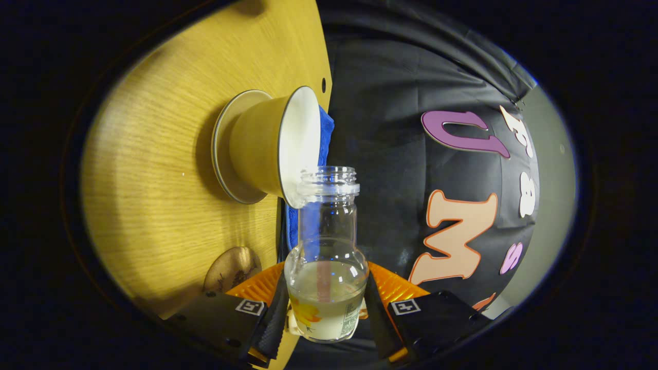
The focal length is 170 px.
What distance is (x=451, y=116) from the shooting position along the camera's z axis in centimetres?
42.1

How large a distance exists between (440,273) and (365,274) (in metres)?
0.536

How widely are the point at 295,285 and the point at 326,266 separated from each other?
2.8cm

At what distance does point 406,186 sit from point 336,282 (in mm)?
444

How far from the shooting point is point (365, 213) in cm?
47.8

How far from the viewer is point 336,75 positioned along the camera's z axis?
0.462 meters

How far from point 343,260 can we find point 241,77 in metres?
0.195

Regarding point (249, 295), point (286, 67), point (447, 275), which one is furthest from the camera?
point (447, 275)

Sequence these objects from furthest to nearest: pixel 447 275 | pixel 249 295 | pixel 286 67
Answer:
1. pixel 447 275
2. pixel 286 67
3. pixel 249 295

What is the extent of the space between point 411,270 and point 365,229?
0.229 meters

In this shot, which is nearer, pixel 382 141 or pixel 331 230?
pixel 331 230

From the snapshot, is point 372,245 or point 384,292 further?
point 372,245

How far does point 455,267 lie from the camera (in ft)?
1.290

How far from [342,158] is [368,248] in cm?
33.0

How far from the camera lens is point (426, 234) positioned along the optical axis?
16.98 inches

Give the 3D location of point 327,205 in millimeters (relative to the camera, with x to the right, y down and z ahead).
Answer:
(-1, 11, 97)

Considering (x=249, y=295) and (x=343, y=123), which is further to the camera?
(x=343, y=123)

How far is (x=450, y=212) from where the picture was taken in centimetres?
41.8

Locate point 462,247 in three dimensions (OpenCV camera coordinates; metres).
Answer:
(0.462, 0.229, 0.397)

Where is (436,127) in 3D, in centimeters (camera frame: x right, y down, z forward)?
(35.8, -23.5, 43.0)

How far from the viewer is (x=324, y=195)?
0.095m

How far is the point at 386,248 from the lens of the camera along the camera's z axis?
0.451m

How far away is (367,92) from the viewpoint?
461 millimetres
